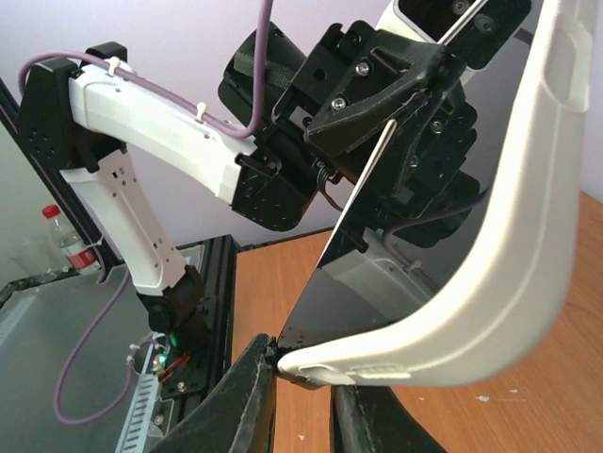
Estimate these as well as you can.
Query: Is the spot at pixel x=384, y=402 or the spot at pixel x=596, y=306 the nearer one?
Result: The spot at pixel x=384, y=402.
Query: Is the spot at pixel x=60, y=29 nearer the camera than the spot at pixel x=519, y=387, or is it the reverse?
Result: The spot at pixel x=519, y=387.
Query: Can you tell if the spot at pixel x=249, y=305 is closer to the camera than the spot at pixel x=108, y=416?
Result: No.
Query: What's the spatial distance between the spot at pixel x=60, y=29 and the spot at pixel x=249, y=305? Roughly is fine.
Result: ~57 cm.
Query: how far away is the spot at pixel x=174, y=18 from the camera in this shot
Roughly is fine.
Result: ~63 cm.
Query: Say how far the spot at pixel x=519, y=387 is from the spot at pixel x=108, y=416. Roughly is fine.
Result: ~56 cm.
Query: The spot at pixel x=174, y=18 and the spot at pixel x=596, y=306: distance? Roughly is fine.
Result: ~79 cm.
